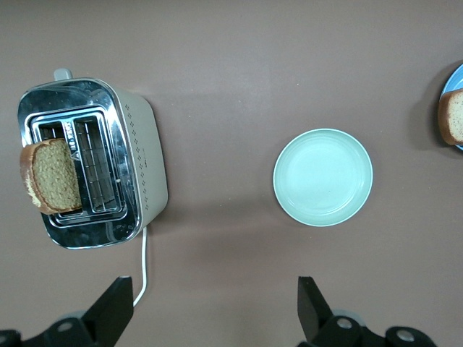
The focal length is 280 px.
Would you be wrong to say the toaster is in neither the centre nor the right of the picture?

no

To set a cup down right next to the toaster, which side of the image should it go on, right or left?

left

